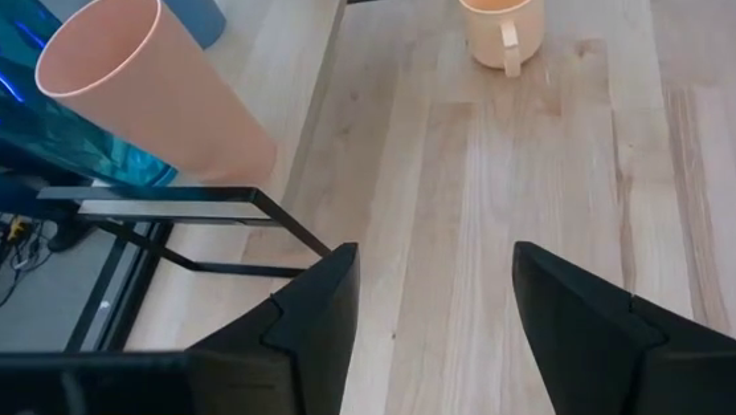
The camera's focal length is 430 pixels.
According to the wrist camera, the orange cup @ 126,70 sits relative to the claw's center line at 3.9 cm up.
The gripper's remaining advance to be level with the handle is 34.2 cm.
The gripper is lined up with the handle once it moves 9.4 cm to the right and 6.1 cm up.
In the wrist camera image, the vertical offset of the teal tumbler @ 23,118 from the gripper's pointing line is 0.8 cm up.
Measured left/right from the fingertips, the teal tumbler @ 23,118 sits 23.7 cm to the left.
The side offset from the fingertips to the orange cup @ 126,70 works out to 14.1 cm to the left.
